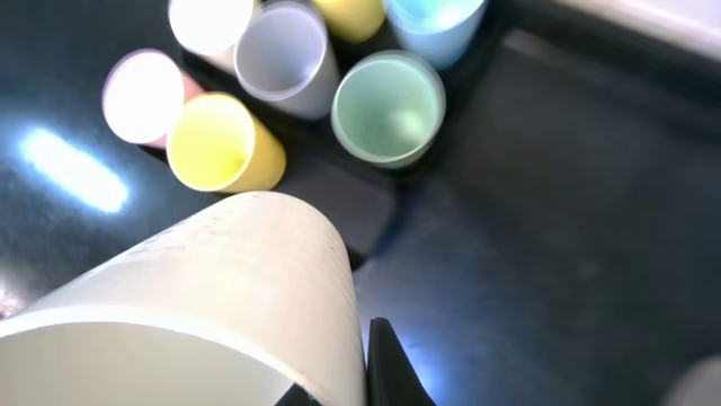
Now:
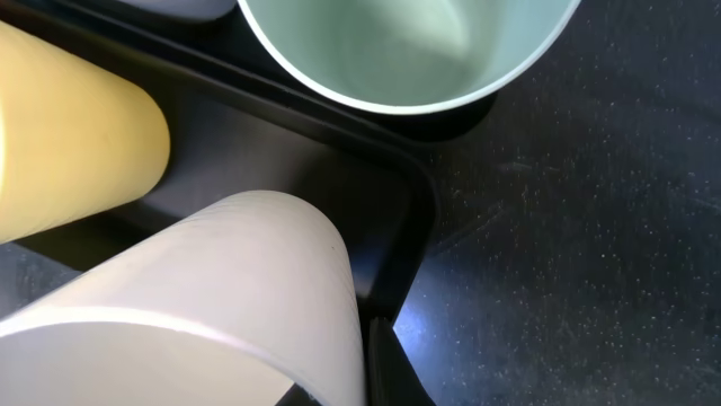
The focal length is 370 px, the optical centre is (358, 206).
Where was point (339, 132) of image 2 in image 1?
[364, 174]
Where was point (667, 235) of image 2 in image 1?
[518, 247]
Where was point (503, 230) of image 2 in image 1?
[435, 232]
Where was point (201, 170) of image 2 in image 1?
[297, 183]
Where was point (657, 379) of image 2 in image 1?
[510, 326]
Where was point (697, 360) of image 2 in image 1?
[531, 318]
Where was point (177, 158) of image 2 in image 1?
[287, 176]
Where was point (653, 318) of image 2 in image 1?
[509, 291]
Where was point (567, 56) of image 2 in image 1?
[473, 155]
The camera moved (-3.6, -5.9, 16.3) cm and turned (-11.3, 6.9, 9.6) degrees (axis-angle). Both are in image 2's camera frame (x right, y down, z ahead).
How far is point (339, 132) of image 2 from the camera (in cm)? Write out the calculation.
Match in image 1: (364, 174)
Lens distortion: small
With the camera's turn undone = (364, 174) rotated by (11.3, -6.9, -9.6) degrees = (307, 101)
Shift in x = 307 - 339 = -32 px
Pixels from centre = 307 - 358 = -51 px
Depth = (focal length * move right - pixels from centre * move ahead) / shift = (370 * (-3.6) - (-51) * 16.3) / (-32) = (-1332 - (-831.3)) / (-32) = -500.7 / (-32) = 15.6 cm
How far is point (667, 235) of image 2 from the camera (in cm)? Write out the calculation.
Match in image 1: (518, 247)
Lens distortion: small
With the camera's turn undone = (518, 247) rotated by (11.3, -6.9, -9.6) degrees = (466, 151)
Shift in x = 466 - 667 = -201 px
Pixels from centre = 466 - 358 = 108 px
Depth = (focal length * move right - pixels from centre * move ahead) / shift = (370 * (-3.6) - 108 * 16.3) / (-201) = (-1332 - 1760.4) / (-201) = -3092.4 / (-201) = 15.4 cm
